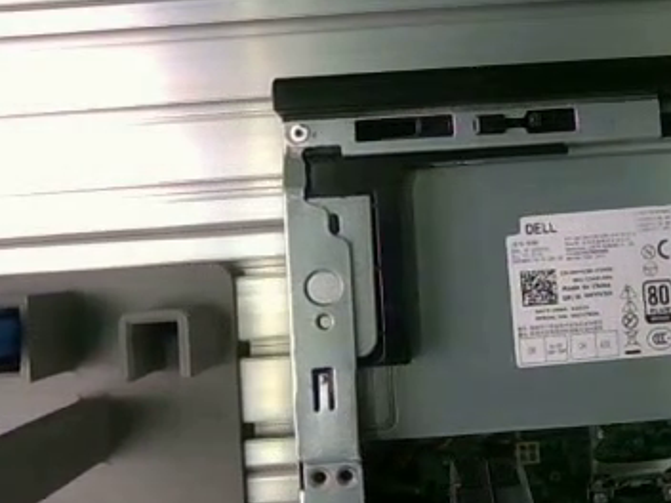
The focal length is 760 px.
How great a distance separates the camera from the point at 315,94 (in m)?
0.204

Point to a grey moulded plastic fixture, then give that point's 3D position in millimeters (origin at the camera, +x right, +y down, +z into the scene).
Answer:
(81, 431), at (-111, 79, 356)

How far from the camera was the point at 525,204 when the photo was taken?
20.9cm

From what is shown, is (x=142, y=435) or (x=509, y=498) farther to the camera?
(x=142, y=435)

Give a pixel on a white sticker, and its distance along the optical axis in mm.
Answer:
(662,290), 205 mm

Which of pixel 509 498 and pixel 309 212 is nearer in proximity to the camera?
pixel 509 498

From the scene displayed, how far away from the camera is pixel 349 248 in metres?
0.202

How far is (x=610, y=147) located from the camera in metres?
0.203

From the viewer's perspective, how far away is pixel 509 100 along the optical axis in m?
0.199

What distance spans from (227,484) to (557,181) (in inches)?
9.59

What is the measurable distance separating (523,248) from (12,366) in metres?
0.241

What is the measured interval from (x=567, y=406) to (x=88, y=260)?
26.4 centimetres

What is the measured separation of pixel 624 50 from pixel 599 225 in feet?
0.627

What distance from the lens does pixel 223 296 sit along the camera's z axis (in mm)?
379

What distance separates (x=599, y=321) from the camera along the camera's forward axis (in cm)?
20.8

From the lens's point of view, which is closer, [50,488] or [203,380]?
[50,488]

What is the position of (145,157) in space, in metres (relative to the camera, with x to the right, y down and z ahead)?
(-0.093, -0.047, 0.388)

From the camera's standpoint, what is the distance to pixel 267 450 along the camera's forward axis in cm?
38.1

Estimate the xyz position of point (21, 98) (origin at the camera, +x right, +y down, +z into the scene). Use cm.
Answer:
(-15.5, -7.7, 39.5)
